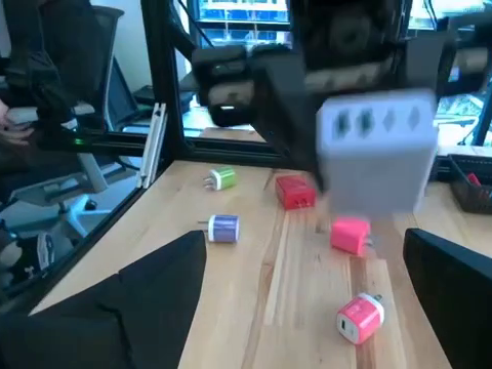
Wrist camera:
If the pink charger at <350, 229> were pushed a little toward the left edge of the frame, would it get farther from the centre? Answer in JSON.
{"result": "no"}

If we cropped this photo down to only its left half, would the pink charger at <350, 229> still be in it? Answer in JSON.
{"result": "no"}

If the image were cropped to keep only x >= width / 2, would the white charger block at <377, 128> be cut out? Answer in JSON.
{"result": "no"}

